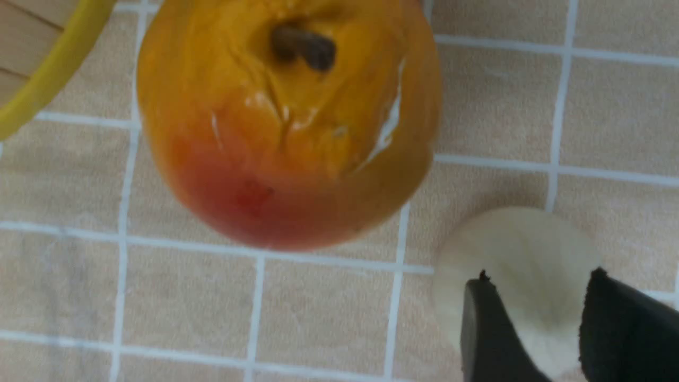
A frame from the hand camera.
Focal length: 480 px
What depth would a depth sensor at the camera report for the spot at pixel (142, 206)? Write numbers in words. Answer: Eighteen centimetres.
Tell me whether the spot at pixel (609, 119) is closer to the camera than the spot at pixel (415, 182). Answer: No.
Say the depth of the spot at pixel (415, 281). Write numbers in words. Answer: Eighteen centimetres.
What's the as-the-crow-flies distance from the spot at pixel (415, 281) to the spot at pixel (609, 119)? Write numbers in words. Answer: Nine centimetres.
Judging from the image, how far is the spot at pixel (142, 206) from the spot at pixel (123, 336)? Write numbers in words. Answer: Five centimetres.
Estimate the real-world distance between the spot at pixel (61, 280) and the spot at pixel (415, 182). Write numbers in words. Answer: Fourteen centimetres.
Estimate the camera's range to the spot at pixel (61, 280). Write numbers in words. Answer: Eighteen centimetres.
